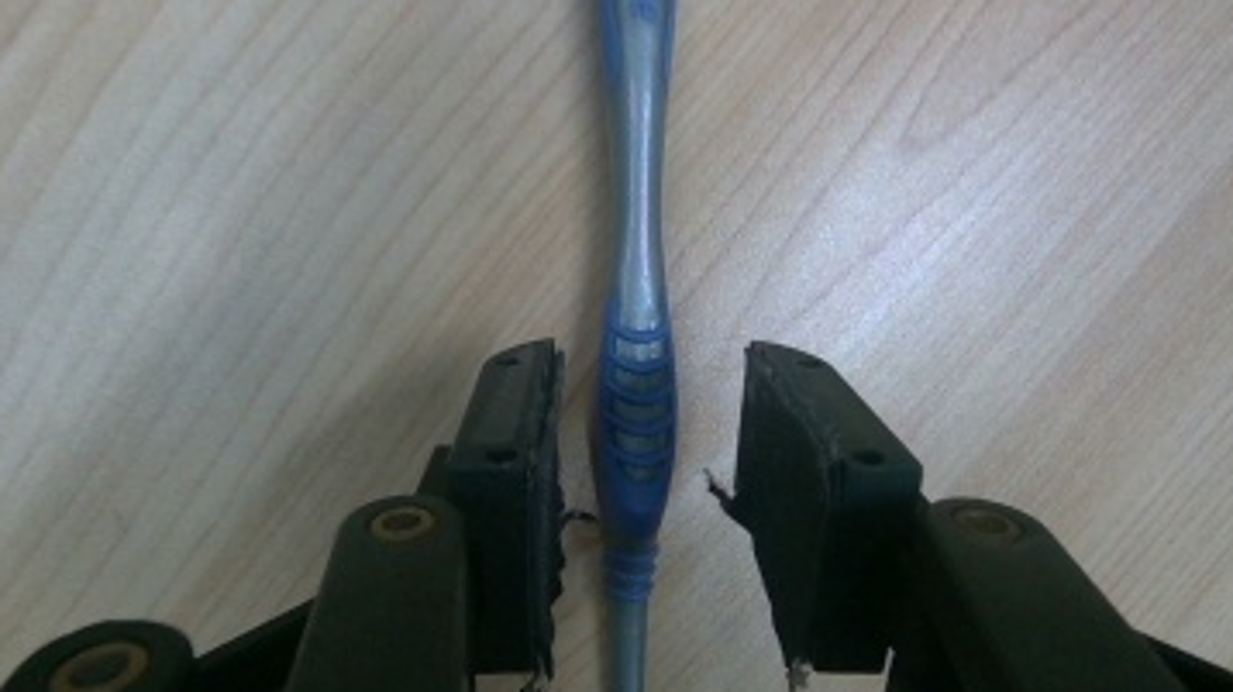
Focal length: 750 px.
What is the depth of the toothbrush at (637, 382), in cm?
11.0
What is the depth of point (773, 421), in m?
0.09
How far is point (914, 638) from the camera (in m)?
0.07
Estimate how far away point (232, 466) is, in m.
0.12
